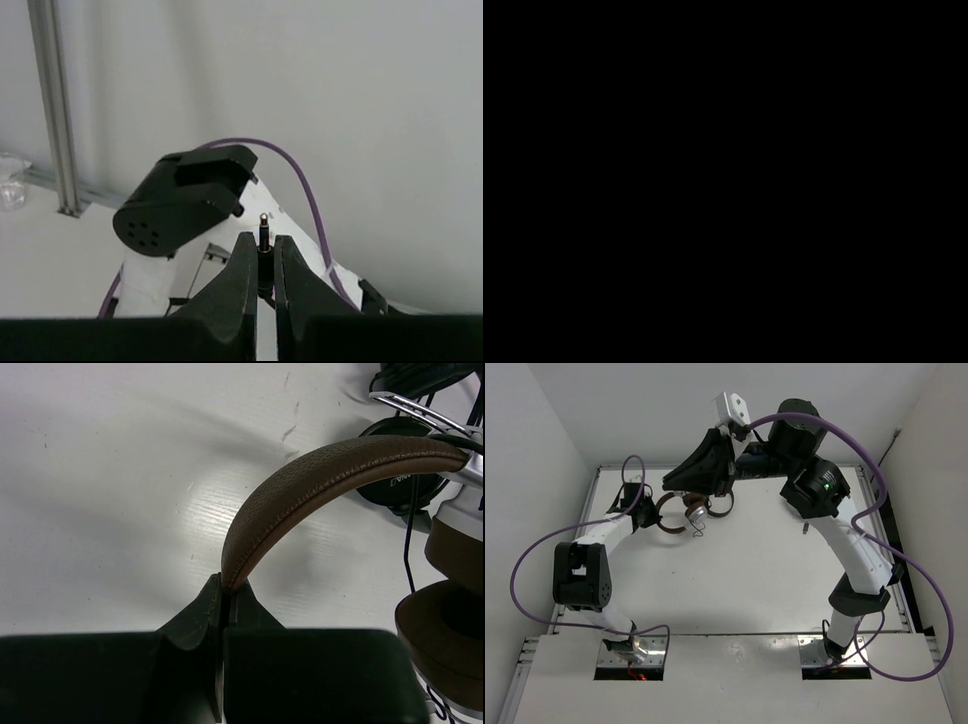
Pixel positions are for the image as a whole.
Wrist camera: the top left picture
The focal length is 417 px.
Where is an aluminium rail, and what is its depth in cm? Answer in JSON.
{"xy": [47, 72], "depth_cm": 66.9}
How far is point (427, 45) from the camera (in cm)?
62.1
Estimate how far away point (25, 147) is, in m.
0.912
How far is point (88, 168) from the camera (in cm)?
91.2
